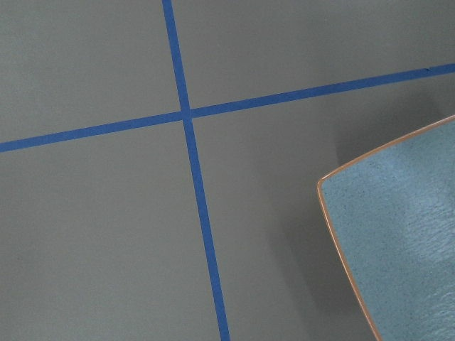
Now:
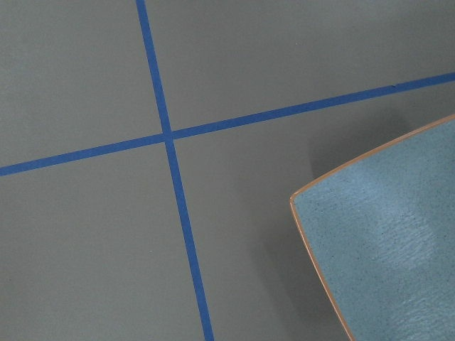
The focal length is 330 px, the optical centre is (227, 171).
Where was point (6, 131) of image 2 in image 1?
[16, 103]
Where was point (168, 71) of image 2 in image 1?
[189, 45]
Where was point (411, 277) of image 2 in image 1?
[439, 270]
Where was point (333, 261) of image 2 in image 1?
[358, 250]
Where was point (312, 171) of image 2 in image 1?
[337, 157]
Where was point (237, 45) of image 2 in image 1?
[262, 20]
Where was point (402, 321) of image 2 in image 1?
[427, 315]
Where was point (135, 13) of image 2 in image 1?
out of view
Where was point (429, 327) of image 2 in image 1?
[454, 323]
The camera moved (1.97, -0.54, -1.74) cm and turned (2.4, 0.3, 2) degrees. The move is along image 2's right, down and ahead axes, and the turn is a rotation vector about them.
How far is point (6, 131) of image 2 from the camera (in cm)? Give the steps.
Match in image 1: (16, 103)
Lens distortion: small
Corrected for the turn = (16, 103) rotated by (-2.4, -0.3, -2) degrees = (13, 124)
Disparity in x = 13 − 6 = 7 px, too small to triangulate
Depth by eye ≈ 38.3 cm
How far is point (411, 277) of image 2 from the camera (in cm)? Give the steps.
Match in image 1: (439, 270)
Lens distortion: small
Corrected for the turn = (439, 270) rotated by (-2.4, -0.3, -2) degrees = (443, 277)
Disparity in x = 443 − 411 = 32 px
Pixels from centre = 443 − 227 = 216 px
Depth = (focal length × move right − pixels from centre × move ahead) ÷ disparity = (330 × 1.97 − 216 × (-1.74)) ÷ 32 = (650.1 − (-375.84)) ÷ 32 = 1025.94 ÷ 32 = 32.1 cm
